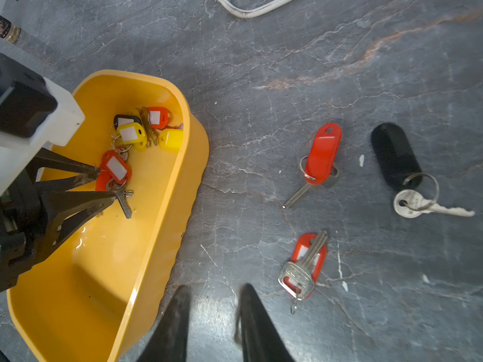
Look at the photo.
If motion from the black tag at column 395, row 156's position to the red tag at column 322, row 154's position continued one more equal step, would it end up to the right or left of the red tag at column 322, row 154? left
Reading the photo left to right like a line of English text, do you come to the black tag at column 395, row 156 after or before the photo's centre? after
